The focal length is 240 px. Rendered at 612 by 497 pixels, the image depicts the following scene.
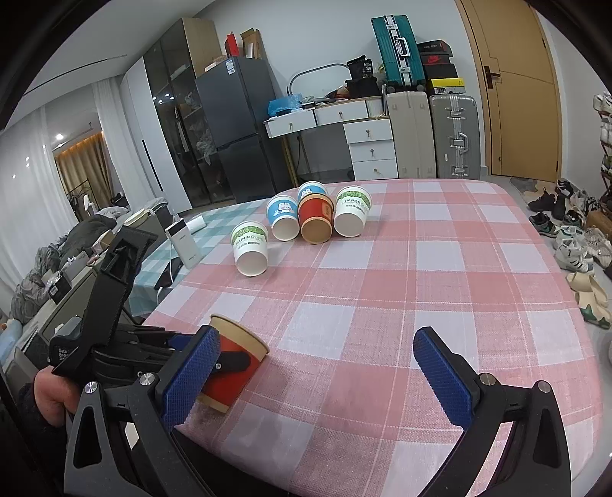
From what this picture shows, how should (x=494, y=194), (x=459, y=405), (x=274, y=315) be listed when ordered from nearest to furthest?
(x=459, y=405)
(x=274, y=315)
(x=494, y=194)

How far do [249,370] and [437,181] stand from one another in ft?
2.067

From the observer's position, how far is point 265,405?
204 mm

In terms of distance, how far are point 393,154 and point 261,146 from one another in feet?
3.641

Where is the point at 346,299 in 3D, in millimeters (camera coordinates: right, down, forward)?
(39, 46, 304)

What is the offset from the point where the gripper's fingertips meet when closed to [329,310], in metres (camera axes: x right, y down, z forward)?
(0.016, 0.022, 0.167)

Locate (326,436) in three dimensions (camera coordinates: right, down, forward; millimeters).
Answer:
(9, 153, 168)

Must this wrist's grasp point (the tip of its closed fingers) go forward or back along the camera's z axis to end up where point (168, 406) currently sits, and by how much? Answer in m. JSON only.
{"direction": "back", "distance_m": 0.071}

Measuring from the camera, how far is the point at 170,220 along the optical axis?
1.536 metres

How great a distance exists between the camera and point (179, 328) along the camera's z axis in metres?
0.327

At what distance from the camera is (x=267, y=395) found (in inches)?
8.46

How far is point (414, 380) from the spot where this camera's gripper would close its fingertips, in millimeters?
134

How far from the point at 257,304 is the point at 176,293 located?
0.696 feet

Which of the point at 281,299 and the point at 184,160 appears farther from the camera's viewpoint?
the point at 184,160

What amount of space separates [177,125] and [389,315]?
9.504 ft

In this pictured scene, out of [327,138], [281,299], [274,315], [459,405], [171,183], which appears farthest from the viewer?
[171,183]

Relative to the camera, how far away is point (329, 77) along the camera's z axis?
162.2 cm

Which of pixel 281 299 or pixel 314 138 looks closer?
pixel 281 299

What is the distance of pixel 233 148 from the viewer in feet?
6.232

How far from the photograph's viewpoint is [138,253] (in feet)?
0.429

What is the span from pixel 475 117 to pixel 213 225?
1.800 metres

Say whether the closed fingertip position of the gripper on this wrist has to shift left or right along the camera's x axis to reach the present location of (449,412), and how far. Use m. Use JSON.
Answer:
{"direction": "right", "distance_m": 0.050}

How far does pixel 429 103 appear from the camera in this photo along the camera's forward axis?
1.225 metres

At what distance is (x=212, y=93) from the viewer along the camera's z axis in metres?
1.567

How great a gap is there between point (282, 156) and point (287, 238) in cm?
190.9

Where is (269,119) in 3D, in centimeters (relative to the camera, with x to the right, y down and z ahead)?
(-39.0, -120.1, 165.8)
